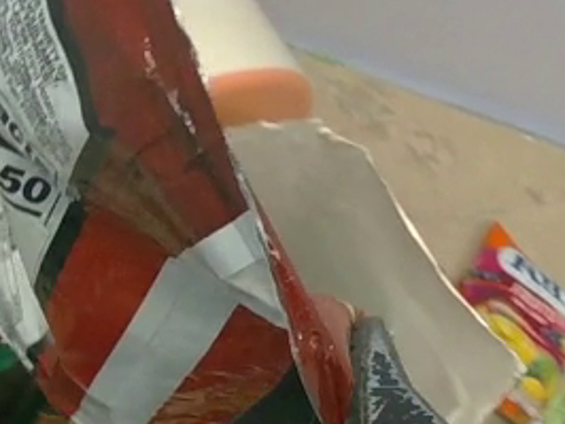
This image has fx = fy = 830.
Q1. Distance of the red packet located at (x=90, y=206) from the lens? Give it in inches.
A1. 5.5 in

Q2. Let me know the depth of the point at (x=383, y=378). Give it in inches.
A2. 4.3 in

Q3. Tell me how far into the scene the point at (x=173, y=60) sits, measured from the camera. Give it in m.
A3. 0.108 m

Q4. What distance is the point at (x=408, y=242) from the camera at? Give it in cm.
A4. 38.1 cm

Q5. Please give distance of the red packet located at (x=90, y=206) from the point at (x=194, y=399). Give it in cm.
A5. 3.9 cm

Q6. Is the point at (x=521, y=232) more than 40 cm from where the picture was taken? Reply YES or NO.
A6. YES

